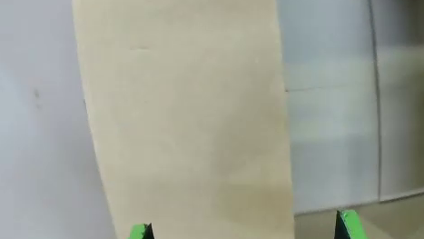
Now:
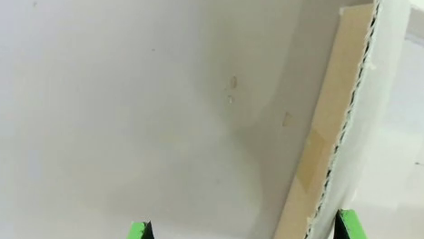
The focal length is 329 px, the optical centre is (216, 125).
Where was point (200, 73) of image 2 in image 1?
[15, 95]
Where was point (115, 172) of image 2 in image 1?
[3, 189]
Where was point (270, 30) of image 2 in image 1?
[43, 40]
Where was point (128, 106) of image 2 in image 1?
out of view
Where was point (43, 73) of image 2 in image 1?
out of view
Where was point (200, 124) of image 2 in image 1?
[30, 133]
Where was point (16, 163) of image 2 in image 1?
out of view
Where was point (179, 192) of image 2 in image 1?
[44, 192]
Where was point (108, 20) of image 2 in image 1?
out of view
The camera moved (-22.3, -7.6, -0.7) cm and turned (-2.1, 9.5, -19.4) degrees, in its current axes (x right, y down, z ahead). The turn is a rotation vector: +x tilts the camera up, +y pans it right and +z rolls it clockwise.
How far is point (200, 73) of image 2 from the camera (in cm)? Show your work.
Same point in image 1: (15, 95)
Lens distortion: too large to triangulate
Depth by eye ≈ 27.3 cm
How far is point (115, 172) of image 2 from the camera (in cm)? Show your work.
Same point in image 1: (3, 189)
Lens distortion: too large to triangulate
Depth by eye ≈ 29.6 cm
